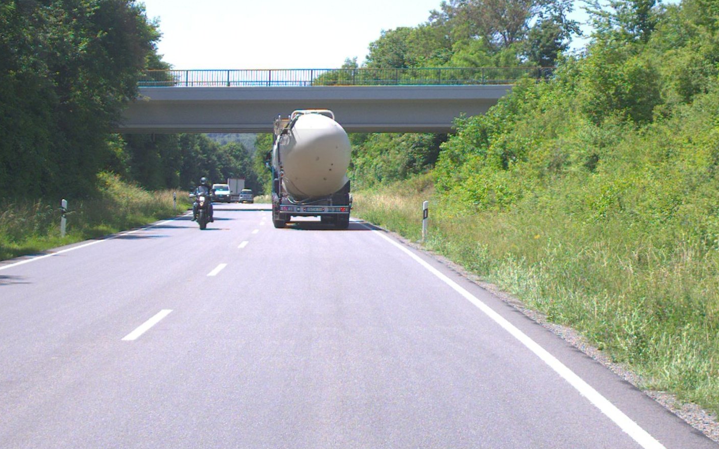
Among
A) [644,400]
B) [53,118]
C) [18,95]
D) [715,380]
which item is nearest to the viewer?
[644,400]

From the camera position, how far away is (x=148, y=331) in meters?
17.5

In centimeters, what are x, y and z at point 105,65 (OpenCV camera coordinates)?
(-1081, -673, 7403)

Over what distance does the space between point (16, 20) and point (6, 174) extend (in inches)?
290

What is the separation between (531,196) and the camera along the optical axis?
62143 millimetres

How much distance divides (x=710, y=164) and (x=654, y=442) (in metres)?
27.2

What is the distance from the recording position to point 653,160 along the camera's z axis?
45.1 m

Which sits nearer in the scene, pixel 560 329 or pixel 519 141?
pixel 560 329

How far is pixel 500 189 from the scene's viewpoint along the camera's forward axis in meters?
71.5

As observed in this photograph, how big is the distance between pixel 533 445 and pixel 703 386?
129 inches

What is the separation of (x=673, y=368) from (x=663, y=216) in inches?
869

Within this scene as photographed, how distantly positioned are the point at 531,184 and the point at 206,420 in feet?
171

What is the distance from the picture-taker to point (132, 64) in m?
75.1

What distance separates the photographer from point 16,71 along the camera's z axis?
52822 millimetres

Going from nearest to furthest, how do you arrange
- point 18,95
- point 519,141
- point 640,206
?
point 640,206 < point 18,95 < point 519,141

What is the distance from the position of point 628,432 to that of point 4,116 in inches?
1732

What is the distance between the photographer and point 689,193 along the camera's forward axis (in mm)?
35248

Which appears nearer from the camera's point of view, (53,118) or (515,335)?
(515,335)

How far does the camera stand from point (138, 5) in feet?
254

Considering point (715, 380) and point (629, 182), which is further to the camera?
point (629, 182)

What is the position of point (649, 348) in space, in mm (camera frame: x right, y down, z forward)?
(2464, 1050, 14766)

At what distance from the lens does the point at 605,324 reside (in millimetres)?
18597

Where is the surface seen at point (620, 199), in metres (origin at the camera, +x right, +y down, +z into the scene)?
(6.41, -0.60, 42.66)
